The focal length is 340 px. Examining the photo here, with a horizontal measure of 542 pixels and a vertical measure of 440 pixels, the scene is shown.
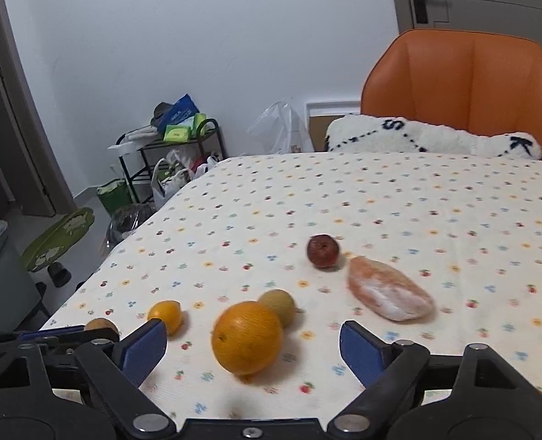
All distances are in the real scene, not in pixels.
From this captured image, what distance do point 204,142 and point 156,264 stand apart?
62.93 inches

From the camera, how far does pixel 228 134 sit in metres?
1.898

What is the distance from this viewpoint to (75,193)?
8.150 feet

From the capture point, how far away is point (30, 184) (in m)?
2.393

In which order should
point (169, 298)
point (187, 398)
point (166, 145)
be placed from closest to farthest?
point (187, 398) < point (169, 298) < point (166, 145)

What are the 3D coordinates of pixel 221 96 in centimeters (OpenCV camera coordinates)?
(-26.3, -68.1, 178.0)

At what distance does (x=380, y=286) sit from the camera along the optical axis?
209 millimetres

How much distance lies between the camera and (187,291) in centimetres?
27.0

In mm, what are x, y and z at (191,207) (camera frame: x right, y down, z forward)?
(-94, -15, 399)

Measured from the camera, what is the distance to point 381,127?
26.70 inches

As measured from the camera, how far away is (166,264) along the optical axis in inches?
12.08

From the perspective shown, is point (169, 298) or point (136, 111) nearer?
point (169, 298)

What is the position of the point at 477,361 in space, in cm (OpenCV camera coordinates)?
(5.7, 3.7, 7.5)

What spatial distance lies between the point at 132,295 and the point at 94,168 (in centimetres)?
250.4

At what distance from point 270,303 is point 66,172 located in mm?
2725

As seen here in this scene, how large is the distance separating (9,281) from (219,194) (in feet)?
4.268

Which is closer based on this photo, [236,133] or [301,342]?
[301,342]

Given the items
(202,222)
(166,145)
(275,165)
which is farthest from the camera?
(166,145)

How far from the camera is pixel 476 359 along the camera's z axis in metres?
0.076

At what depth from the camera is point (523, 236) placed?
9.60 inches

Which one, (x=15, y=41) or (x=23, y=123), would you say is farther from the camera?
(x=23, y=123)

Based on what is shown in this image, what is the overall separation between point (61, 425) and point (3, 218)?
393.1 cm

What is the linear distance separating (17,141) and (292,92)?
2179 mm
